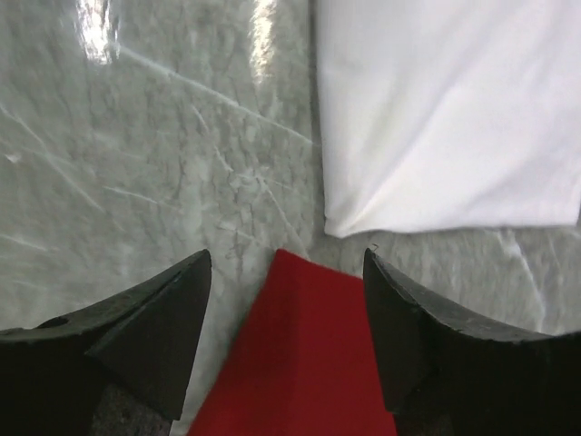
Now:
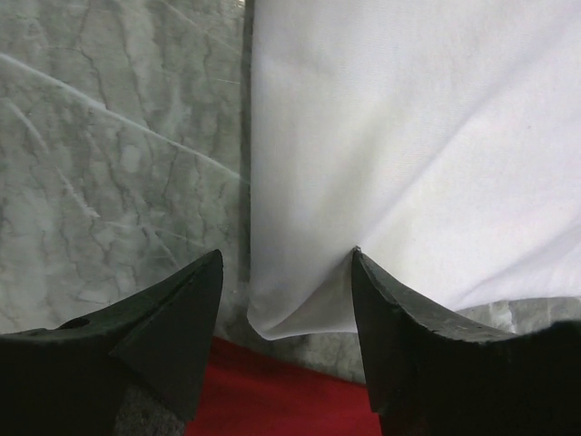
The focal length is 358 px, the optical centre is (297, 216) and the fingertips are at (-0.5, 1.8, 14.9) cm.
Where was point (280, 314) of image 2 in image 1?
[349, 219]
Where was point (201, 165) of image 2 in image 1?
[289, 136]
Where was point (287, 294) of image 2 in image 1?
[351, 206]
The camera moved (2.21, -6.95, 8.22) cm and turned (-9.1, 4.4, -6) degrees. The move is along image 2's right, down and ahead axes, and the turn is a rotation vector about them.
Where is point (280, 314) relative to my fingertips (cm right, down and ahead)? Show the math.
Match in image 1: (349, 219)
Lens distortion: small
Without the rotation = (349, 219) rotated by (9.1, -4.4, 6) degrees = (324, 166)
Shift in y = 166 − 314 = -148 px
Pixels from centre = 166 − 216 = -50 px
Depth = (focal length × move down − pixels from centre × move ahead) ÷ shift = (358 × (-6.95) − (-50) × 8.22) ÷ (-148) = (-2488.1 − (-411)) ÷ (-148) = -2077.1 ÷ (-148) = 14.0 cm
Right of the camera = (x − centre x) × depth ÷ focal length = (280 − 297) × 14.0 ÷ 358 = -0.7 cm
Down from the camera = (y − centre y) × depth ÷ focal length = (314 − 216) × 14.0 ÷ 358 = 3.8 cm
Offset = (right, down, depth) − fingertips = (-0.7, 3.8, 14.0) − (-0.5, 1.8, 14.9) = (-0.2, 2.0, -0.9) cm
Would closing now pinch that exact spot? yes
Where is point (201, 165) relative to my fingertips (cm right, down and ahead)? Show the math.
Match in image 1: (289, 136)
Lens distortion: small
Without the rotation = (289, 136) rotated by (9.1, -4.4, 6) degrees = (272, 71)
Shift in y = 71 − 165 = -94 px
Pixels from centre = 71 − 216 = -145 px
Depth = (focal length × move down − pixels from centre × move ahead) ÷ shift = (358 × (-6.95) − (-145) × 8.22) ÷ (-94) = (-2488.1 − (-1191.9)) ÷ (-94) = -1296.2 ÷ (-94) = 13.8 cm
Right of the camera = (x − centre x) × depth ÷ focal length = (201 − 297) × 13.8 ÷ 358 = -3.7 cm
Down from the camera = (y − centre y) × depth ÷ focal length = (165 − 216) × 13.8 ÷ 358 = -2.0 cm
Offset = (right, down, depth) − fingertips = (-3.7, -2.0, 13.8) − (-0.5, 1.8, 14.9) = (-3.2, -3.8, -1.1) cm
Would closing now pinch that exact spot? no
